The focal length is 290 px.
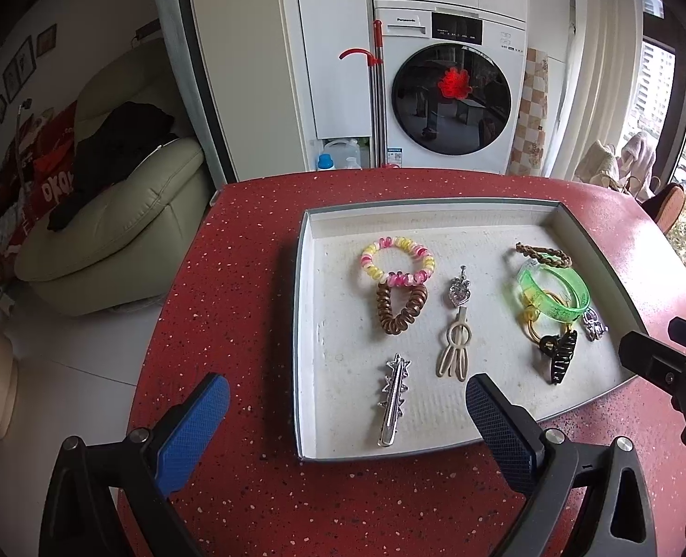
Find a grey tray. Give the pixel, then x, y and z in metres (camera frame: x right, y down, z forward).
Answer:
[300, 346], at (-0.028, 0.045, 0.182)

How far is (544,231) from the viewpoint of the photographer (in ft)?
0.881

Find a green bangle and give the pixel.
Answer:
(553,290)

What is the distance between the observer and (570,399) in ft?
0.490

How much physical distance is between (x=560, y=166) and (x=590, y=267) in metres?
1.089

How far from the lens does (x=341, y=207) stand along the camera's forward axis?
0.858ft

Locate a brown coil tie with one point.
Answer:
[400,307]

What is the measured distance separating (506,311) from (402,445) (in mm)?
136

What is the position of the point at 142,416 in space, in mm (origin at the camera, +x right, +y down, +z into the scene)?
(-170, 114, 176)

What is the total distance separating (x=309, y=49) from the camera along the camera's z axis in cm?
81.2

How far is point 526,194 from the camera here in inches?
12.86

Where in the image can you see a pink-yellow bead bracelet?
[397,260]

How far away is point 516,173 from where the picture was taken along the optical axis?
1.154 metres

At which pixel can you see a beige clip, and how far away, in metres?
(454,351), 0.187 metres

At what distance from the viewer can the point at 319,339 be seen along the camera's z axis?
0.209 meters

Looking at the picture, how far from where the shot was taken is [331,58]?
84.4 centimetres

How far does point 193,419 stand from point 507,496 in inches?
7.28

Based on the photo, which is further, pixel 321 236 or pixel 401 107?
pixel 401 107

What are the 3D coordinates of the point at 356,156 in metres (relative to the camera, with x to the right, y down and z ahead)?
(0.056, -0.524, 1.141)

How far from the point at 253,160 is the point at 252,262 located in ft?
2.454

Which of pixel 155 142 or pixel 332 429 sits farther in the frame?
pixel 155 142

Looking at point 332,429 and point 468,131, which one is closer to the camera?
point 332,429

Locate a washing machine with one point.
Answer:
(451, 83)
